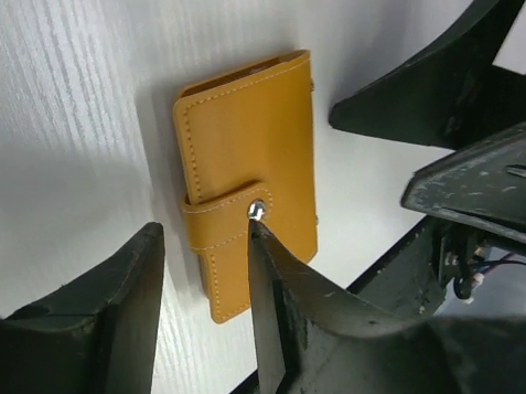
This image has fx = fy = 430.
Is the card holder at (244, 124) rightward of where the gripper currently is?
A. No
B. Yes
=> B.
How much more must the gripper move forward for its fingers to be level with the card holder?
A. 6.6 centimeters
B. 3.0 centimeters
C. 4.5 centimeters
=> C.
